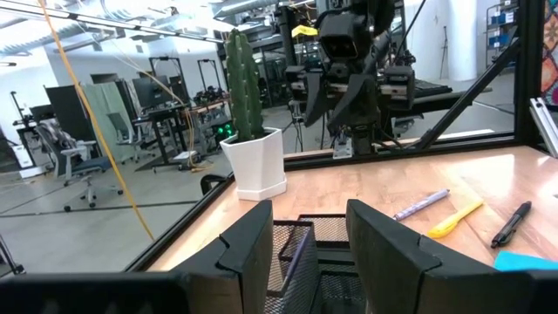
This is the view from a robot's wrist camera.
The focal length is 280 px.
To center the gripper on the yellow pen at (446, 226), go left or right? Pretty sure it's right.
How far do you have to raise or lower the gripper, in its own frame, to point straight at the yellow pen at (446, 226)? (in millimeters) It's 175mm down in the gripper's frame.
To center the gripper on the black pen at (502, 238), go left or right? Pretty sure it's right.
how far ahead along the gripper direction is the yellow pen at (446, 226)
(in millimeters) 255mm along the approach axis.
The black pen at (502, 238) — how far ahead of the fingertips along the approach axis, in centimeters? Around 20.5cm forward.
